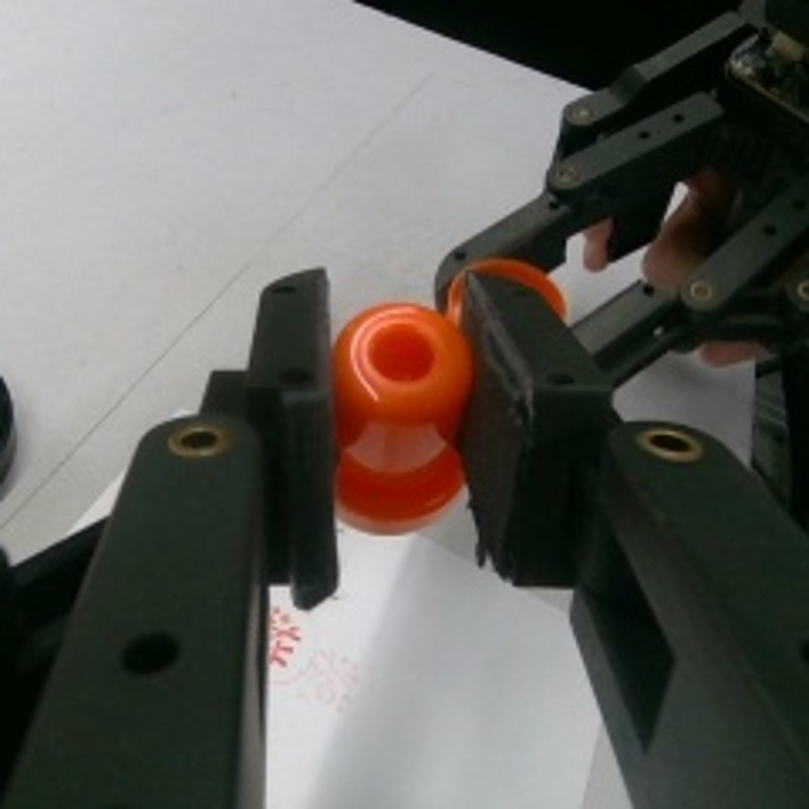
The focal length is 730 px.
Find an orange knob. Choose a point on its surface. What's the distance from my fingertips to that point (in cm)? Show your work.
Where the fingertips would meet: at (376, 373), depth ≈ 10.8 cm
Orange knob: at (399, 348), depth ≈ 10.1 cm
Forward = object depth - fingertip depth = 10.1 - 10.8 = -0.7 cm
Right of the fingertips ≈ 0.3 cm
Down from the fingertips ≈ -0.3 cm
Distance = sqrt(forward^2 + right^2 + down^2) = sqrt((-0.7)^2 + 0.3^2 + (-0.3)^2) = 0.8 cm
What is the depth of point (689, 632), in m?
0.06
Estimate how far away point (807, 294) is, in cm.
16.3
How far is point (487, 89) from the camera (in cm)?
42.3
